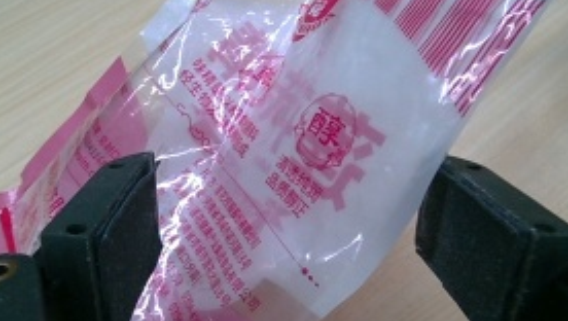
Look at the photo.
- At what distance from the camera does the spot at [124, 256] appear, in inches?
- The depth is 3 in.
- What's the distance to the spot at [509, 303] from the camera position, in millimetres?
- It's roughly 67 mm from the lens.
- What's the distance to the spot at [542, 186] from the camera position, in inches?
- Its depth is about 7 in.
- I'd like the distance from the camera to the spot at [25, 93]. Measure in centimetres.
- It's about 27 cm away.
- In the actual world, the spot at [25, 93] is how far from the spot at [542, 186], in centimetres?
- approx 28 cm
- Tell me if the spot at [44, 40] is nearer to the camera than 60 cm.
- yes
